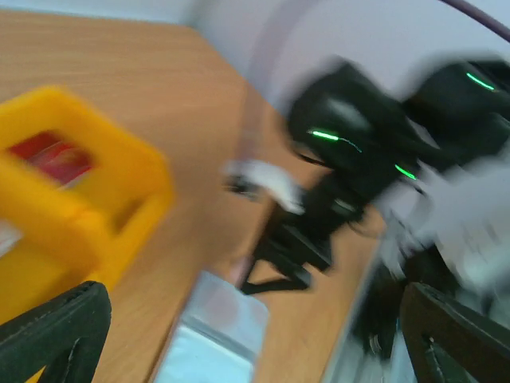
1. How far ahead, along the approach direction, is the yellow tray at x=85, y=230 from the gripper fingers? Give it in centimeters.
14
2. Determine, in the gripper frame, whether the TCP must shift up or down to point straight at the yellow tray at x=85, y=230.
down
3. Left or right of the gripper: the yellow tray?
left
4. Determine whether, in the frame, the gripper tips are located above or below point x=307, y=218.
below
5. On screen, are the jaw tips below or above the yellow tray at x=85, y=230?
below
